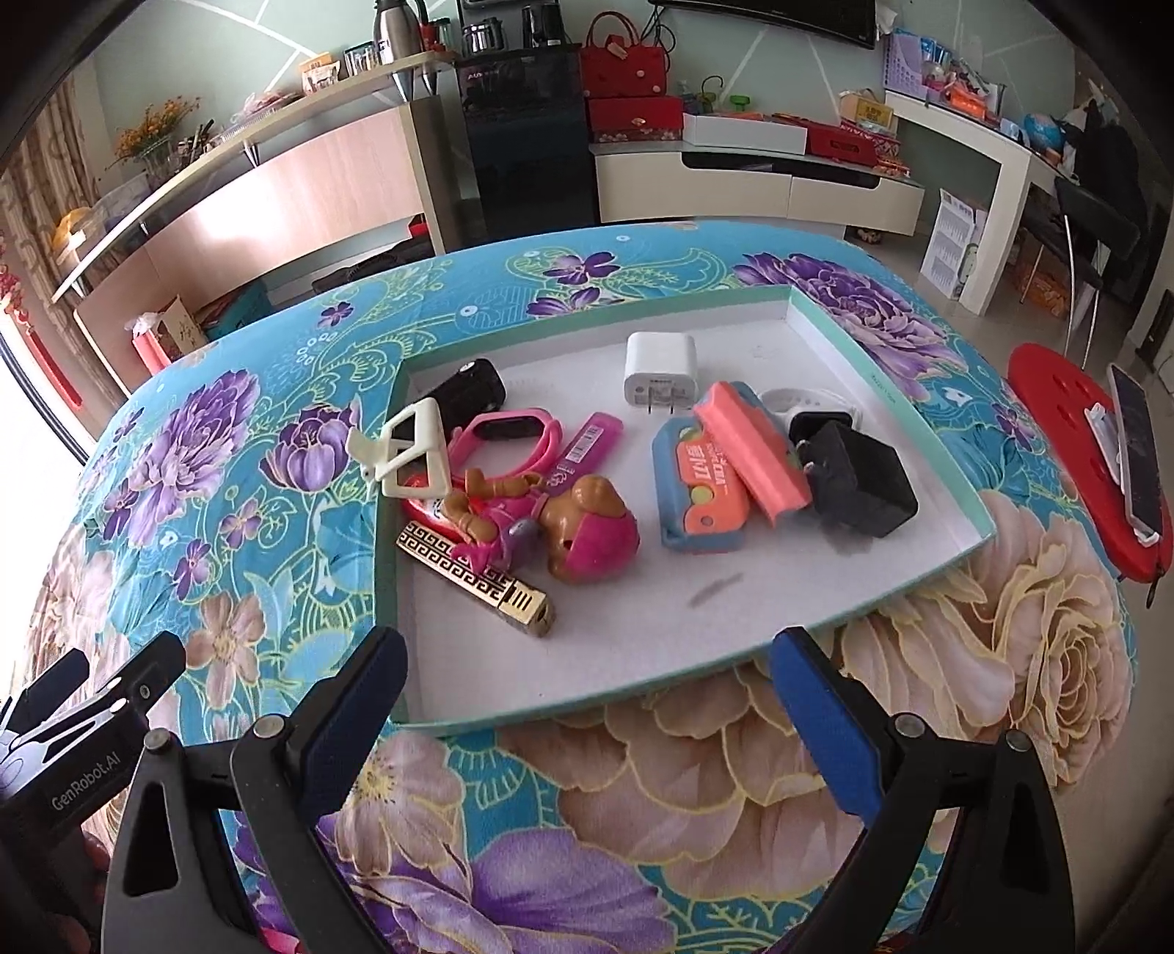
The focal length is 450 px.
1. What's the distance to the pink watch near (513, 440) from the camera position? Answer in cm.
around 25.3 centimetres
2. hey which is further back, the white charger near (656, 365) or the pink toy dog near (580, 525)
the white charger
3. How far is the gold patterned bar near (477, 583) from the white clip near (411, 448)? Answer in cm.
around 6.8 centimetres
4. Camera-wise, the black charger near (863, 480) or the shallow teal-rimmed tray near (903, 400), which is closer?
the black charger
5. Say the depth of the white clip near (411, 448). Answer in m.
around 0.192 metres
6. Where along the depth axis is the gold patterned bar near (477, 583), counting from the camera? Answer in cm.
around 18.3 centimetres
